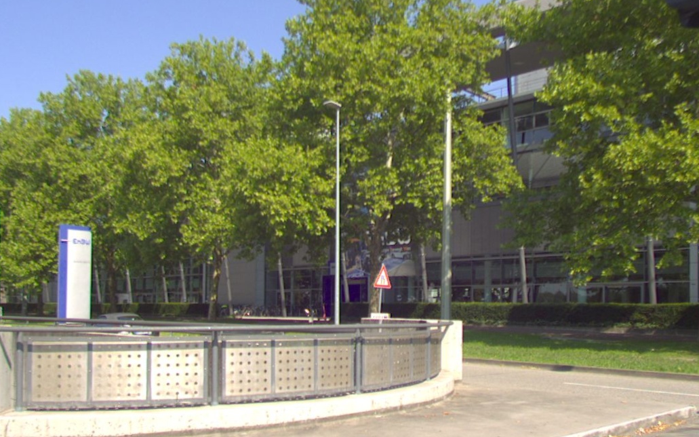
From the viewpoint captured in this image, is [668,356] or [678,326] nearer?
[668,356]

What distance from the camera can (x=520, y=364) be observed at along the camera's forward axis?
17.9 metres

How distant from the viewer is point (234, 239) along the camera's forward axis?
31.7 m

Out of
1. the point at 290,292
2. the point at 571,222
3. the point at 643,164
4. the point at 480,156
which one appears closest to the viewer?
the point at 643,164

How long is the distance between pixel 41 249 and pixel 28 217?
7.22ft

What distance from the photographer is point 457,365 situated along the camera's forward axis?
1132 cm

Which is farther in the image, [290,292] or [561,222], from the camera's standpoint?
[290,292]

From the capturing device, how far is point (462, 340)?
11436 mm

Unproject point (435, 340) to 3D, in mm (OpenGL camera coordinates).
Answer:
(1206, -1660, -9402)

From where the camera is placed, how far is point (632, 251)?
64.7 ft

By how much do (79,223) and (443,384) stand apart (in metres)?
41.0

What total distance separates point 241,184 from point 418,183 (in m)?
7.34

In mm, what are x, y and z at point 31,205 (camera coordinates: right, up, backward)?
(-22641, 838, -48137)

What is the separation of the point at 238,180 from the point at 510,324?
1621 cm

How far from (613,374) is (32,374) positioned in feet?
45.5

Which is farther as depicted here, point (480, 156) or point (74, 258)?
point (74, 258)

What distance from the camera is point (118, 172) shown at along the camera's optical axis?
39.3 metres

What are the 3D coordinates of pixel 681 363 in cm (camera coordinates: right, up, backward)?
(882, -374, -1786)

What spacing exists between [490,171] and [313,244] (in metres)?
9.73

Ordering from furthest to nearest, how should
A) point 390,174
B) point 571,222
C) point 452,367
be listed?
1. point 390,174
2. point 571,222
3. point 452,367

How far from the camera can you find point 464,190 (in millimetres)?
36951

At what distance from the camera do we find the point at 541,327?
33524mm

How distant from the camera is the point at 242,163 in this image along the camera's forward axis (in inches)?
1079
